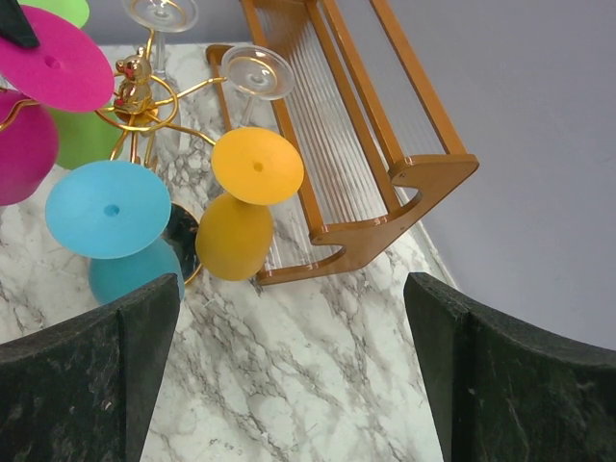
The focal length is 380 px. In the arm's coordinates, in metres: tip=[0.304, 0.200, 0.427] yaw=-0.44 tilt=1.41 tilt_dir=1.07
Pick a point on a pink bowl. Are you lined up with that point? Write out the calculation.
Pink bowl: pixel (29, 141)
Spot straight below the gripper: (198, 396)
Gap right in the picture ≈ -0.171 m
Gap up in the picture ≈ 0.153 m
Picture right, in the arm's axes = (cos(yaw), sin(yaw)) = (cos(-0.44), sin(-0.44)) = (0.905, -0.426)
Picture up, in the arm's axes = (-sin(yaw), cos(yaw)) = (0.426, 0.905)
Move = gap right × picture right + gap up × picture up = -0.171 × (0.905, -0.426) + 0.153 × (0.426, 0.905) = (-0.090, 0.211) m
Target = tip + move = (0.304, 0.200) + (-0.090, 0.211) = (0.214, 0.411) m
Length of the move = √((-0.090)² + 0.211²) = 0.229 m
Lined up (within 0.02 m)? 0.229 ≥ 0.02, so no
